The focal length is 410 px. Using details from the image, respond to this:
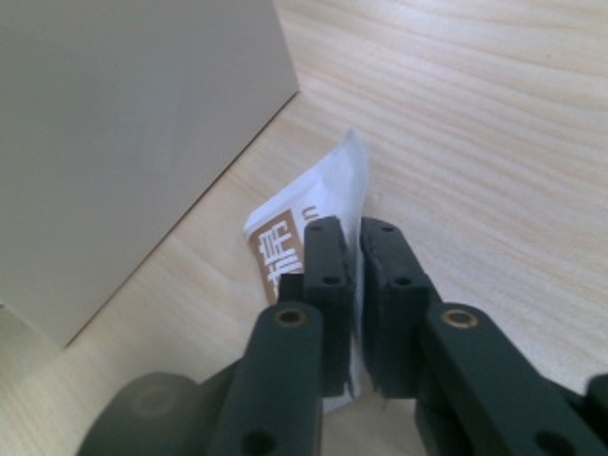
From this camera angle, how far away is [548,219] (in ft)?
0.39

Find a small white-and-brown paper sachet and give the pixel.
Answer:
[316, 206]

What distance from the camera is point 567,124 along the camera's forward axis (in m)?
0.13

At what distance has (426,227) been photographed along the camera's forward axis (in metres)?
0.13

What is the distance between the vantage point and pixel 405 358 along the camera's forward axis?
78 mm

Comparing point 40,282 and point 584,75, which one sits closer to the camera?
point 40,282

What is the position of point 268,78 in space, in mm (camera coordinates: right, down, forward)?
(-12, -54, 149)

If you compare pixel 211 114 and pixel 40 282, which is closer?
pixel 40 282

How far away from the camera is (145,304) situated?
0.14 m

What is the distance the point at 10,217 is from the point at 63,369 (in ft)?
0.18

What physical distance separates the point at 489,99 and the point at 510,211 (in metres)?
0.05

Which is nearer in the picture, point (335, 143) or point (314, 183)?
point (314, 183)

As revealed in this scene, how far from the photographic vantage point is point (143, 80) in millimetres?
112

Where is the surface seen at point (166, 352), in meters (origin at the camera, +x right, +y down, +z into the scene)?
(-0.042, 0.038, 0.126)

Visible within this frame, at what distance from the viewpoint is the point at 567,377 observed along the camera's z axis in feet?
0.32

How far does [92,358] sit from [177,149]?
71 millimetres

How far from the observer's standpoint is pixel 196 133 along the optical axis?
0.13 metres
